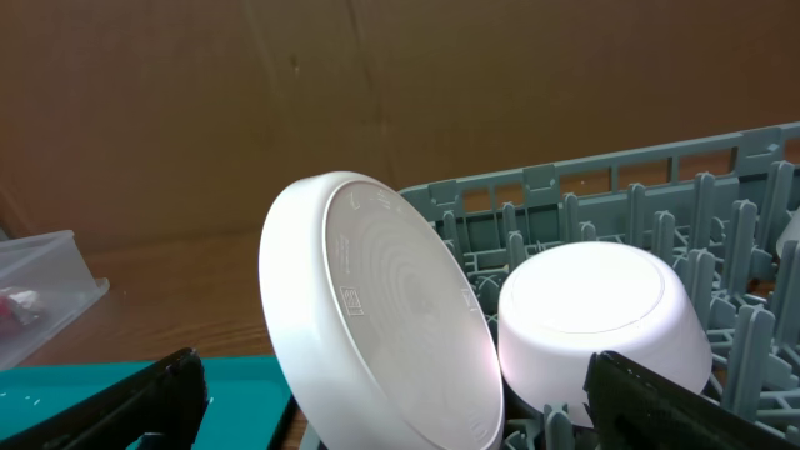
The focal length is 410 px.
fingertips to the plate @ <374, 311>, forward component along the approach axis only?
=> approximately 7.0 centimeters
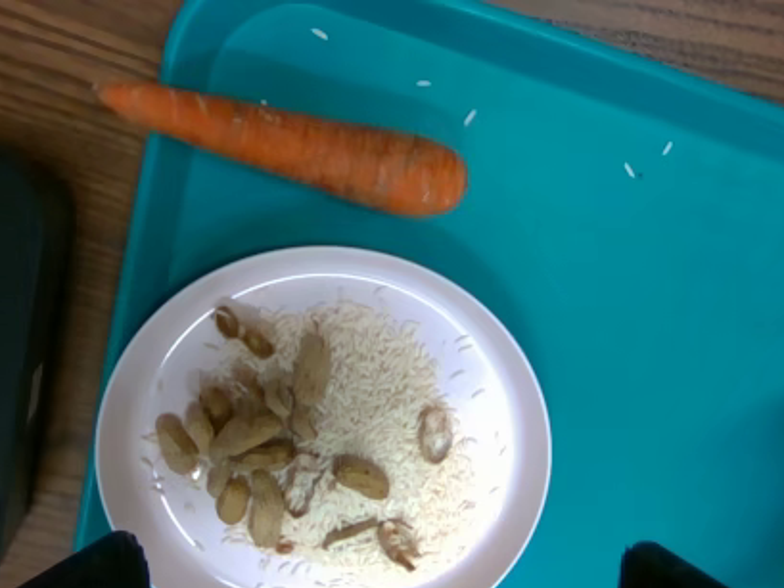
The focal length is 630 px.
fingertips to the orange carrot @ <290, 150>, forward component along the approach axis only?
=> approximately 15.1 centimeters
